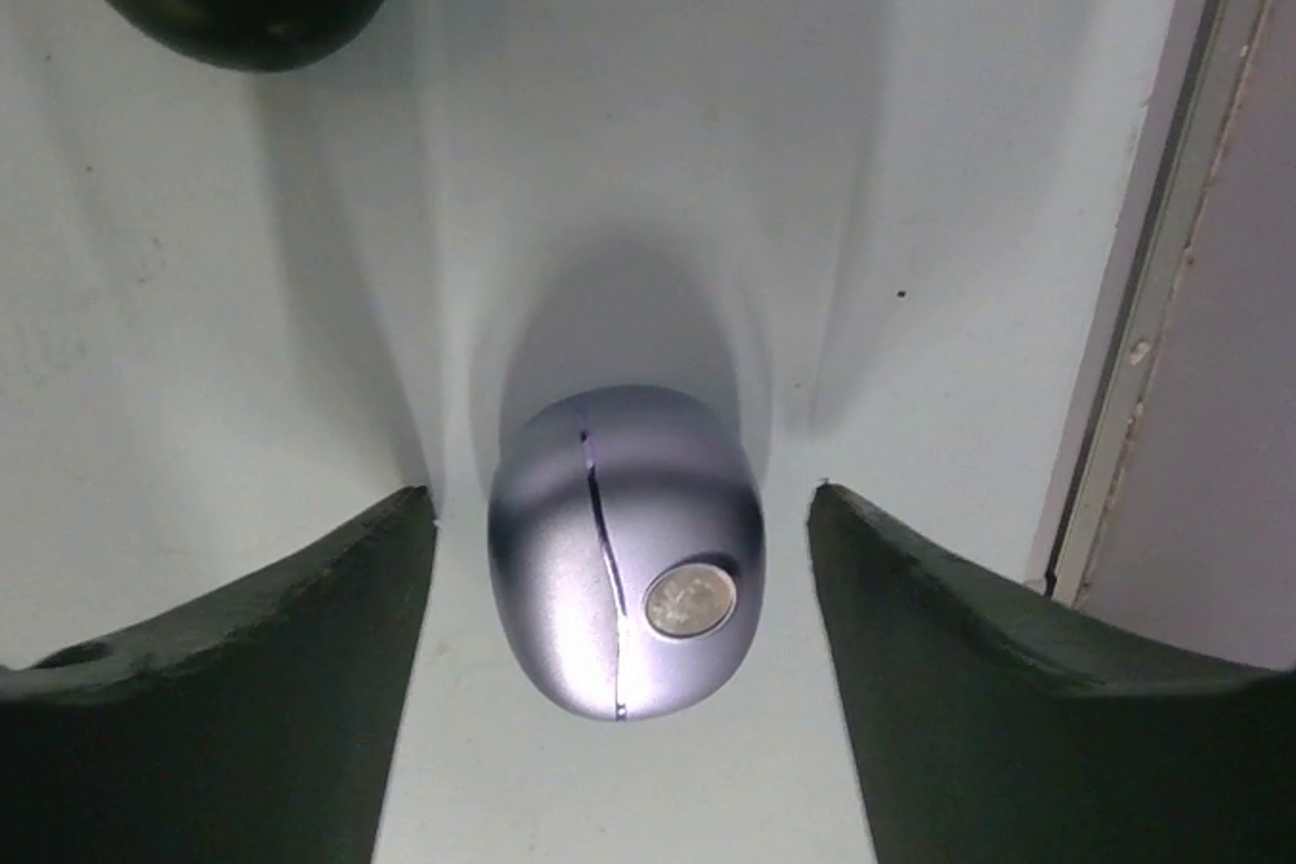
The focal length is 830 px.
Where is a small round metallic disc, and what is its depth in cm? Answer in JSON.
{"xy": [691, 597], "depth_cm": 13.5}
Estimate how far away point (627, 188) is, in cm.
13.0
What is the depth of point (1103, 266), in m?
0.148
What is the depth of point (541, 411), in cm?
13.8
